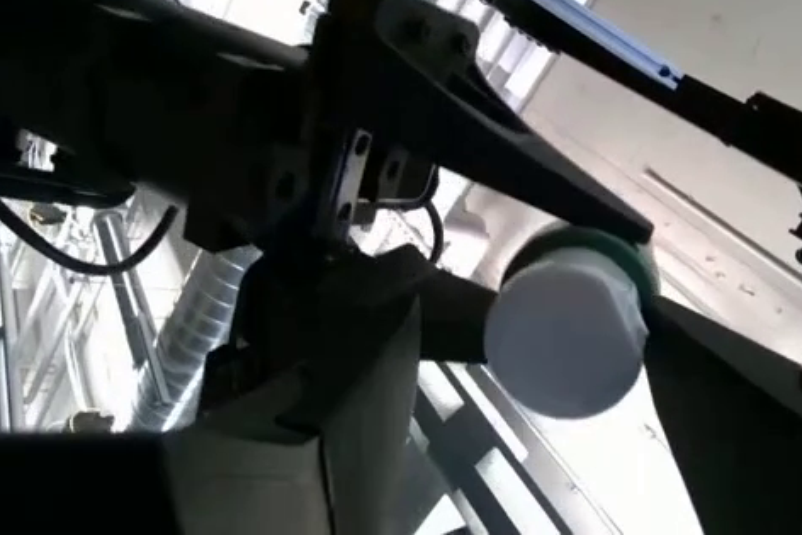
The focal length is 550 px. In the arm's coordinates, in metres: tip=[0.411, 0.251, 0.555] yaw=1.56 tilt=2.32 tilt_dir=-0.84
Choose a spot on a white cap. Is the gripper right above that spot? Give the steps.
White cap: at (564, 328)
Going straight down, the gripper lands at: (490, 319)
Gap right in the picture ≈ 0.013 m
Gap up in the picture ≈ 0.001 m
Picture right, in the arm's axes = (cos(yaw), sin(yaw)) = (cos(1.56), sin(1.56)) = (0.011, 1.000)
Picture up, in the arm's axes = (-sin(yaw), cos(yaw)) = (-1.000, 0.011)
Move = gap right · picture right + gap up · picture up = 0.013 · (0.011, 1.000) + 0.001 · (-1.000, 0.011) = (-0.001, 0.013) m
New position = tip + move = (0.411, 0.251) + (-0.001, 0.013) = (0.410, 0.264) m
Distance to move = √((-0.001)² + 0.013²) = 0.013 m
Lined up (within 0.02 m)? 0.013 < 0.02, so yes
